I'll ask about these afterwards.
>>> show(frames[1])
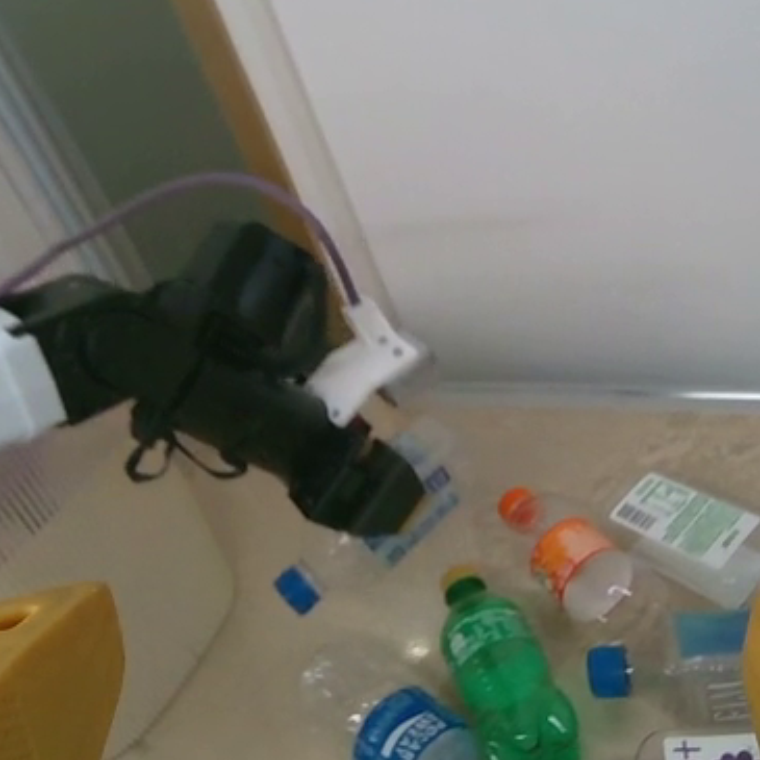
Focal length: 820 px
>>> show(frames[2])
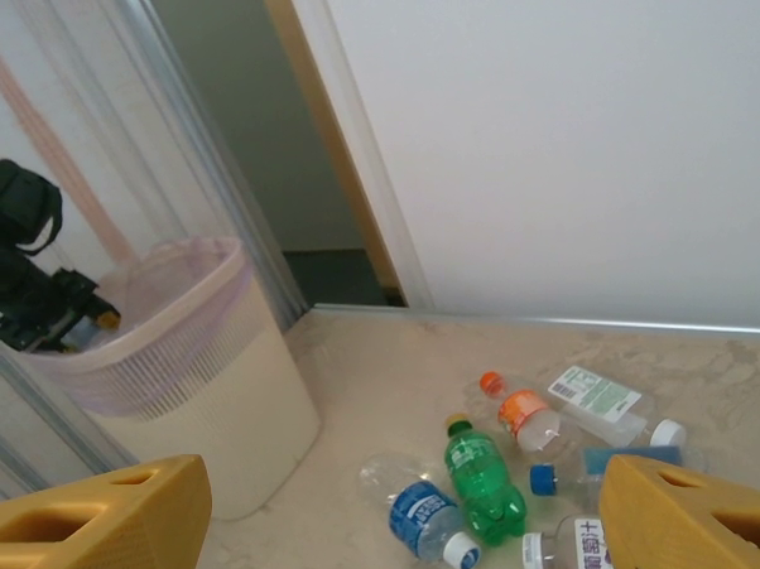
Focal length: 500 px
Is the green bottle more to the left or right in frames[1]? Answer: Right.
